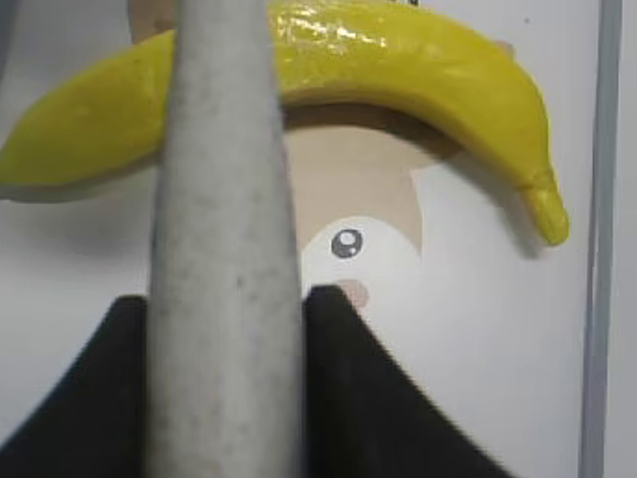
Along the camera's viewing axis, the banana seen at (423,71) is 0.295m out.
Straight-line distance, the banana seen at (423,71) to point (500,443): 0.123m.
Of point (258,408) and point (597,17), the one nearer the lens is point (258,408).
